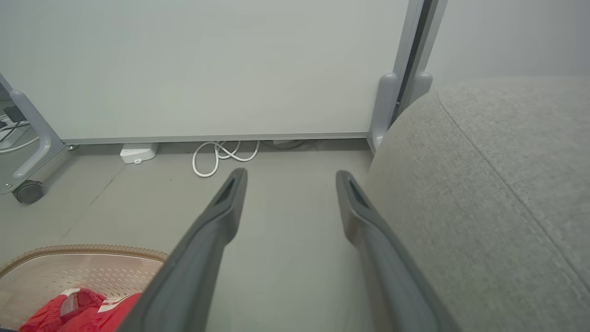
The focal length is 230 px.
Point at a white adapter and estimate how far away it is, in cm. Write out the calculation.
Location: (138, 153)
Endpoints: (120, 153), (156, 153)
Size in the image = 156 - 120 = 36 px
True size ~ 10.3 cm
Distance from the camera = focal length * true size / size in the image = 230 * 10.3 / 36 = 65.8 cm
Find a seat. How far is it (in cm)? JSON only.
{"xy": [483, 184], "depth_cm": 14.8}
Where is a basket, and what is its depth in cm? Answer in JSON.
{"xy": [92, 251], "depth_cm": 30.9}
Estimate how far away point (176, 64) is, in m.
0.507
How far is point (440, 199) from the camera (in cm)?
17.2
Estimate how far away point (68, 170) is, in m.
0.675
